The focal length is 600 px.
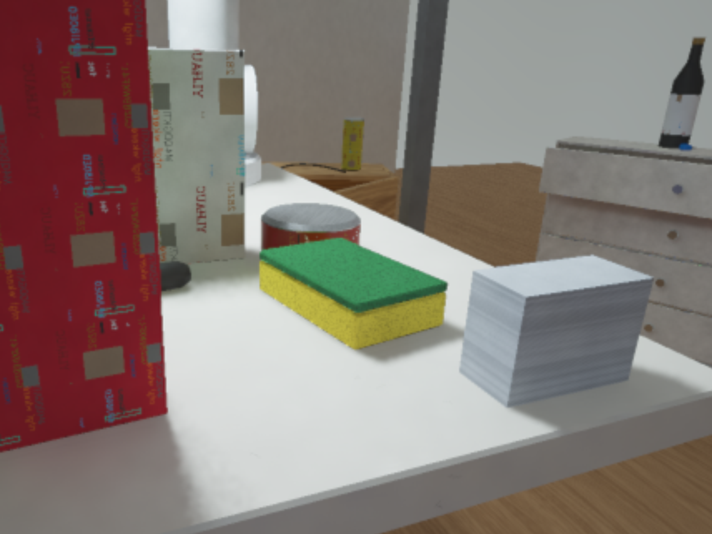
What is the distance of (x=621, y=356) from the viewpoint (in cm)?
33.1

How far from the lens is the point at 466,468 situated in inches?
10.42

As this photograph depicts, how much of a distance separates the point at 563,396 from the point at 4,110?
0.930 ft

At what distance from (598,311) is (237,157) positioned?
28.3cm

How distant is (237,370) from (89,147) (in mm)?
146

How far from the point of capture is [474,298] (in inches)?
12.47

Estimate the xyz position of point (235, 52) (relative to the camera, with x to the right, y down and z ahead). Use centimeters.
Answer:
(-8.9, -15.8, 44.0)

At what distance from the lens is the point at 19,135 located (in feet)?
0.67

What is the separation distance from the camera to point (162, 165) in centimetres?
44.0

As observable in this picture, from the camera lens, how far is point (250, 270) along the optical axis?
1.538 feet

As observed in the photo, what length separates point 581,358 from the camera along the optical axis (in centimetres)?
31.7

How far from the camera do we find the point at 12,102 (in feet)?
0.66

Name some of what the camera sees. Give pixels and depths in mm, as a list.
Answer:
- sponge (353,291): 356 mm
- box (198,152): 450 mm
- can (308,225): 473 mm
- block (553,328): 300 mm

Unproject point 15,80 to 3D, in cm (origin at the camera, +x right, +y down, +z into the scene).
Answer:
(-11.9, -6.5, 20.0)
